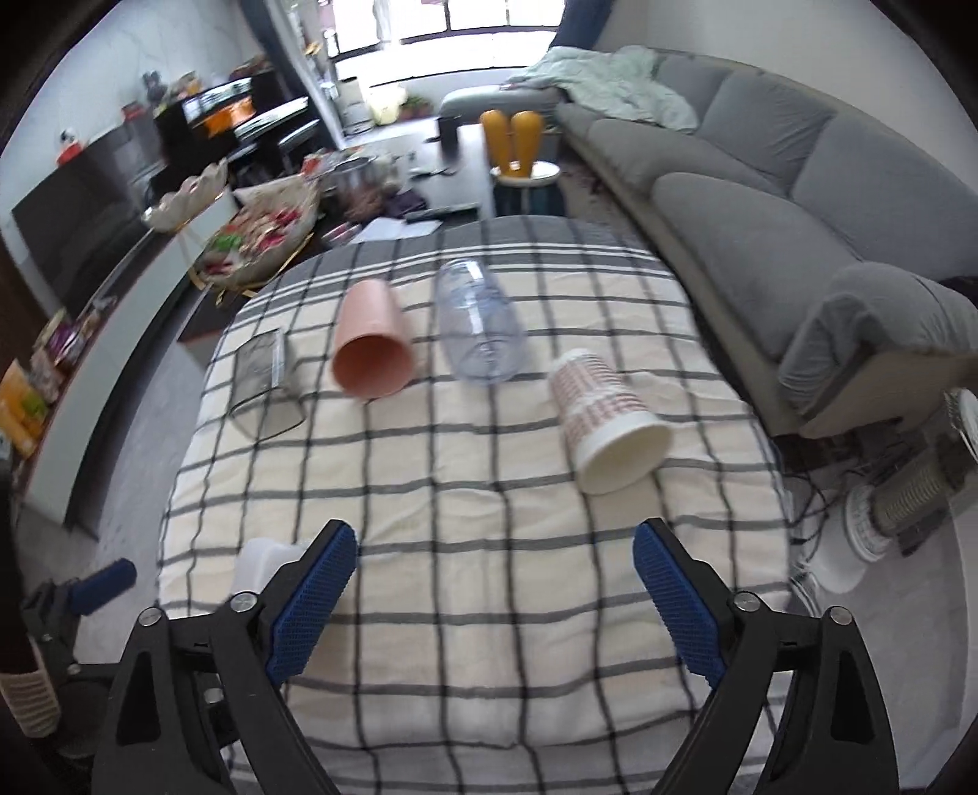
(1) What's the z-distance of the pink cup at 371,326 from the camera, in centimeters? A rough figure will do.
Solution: The pink cup at 371,326 sits about 29cm away.
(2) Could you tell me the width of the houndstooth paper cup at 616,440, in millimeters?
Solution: It's about 58mm across.
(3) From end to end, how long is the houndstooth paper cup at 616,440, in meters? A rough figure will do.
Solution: Approximately 0.10m.
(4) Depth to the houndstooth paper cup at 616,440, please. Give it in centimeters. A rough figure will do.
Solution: Looks like 22cm.
